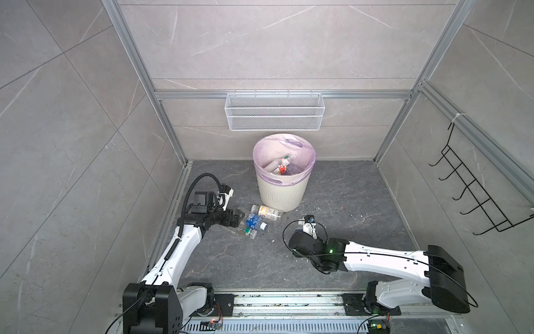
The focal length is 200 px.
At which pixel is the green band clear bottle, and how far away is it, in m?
(252, 233), 0.886 m
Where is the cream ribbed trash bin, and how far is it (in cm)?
(290, 198), 90.0 cm
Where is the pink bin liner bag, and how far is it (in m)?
(279, 159), 0.979 m
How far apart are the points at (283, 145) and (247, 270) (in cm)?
57.2
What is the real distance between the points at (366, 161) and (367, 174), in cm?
11.7
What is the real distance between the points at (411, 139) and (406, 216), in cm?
39.4
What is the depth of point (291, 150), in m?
0.980
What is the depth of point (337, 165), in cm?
120.7
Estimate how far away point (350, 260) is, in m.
0.518
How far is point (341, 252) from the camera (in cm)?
54.2
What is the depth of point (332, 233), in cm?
93.4
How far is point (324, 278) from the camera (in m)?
0.813
